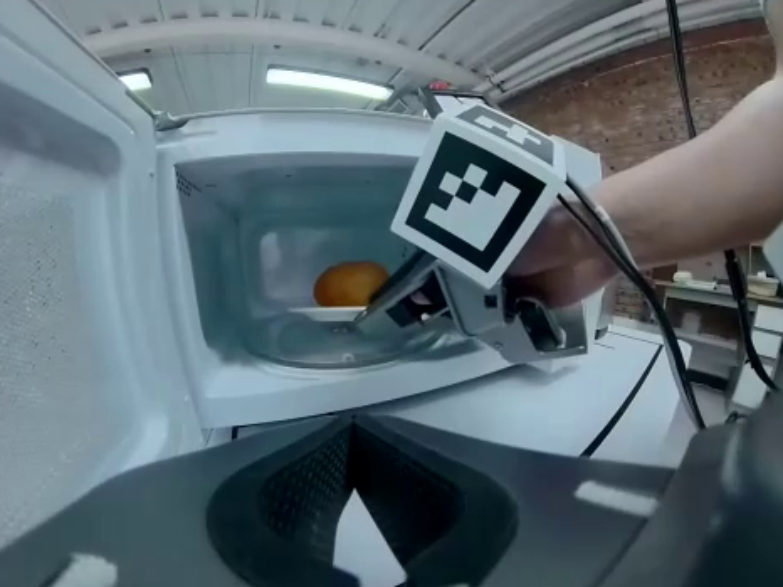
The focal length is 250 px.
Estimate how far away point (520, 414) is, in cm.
18.8
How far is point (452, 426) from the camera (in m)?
0.19
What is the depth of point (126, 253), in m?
0.11
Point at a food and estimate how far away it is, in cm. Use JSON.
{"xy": [350, 283], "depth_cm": 27.1}
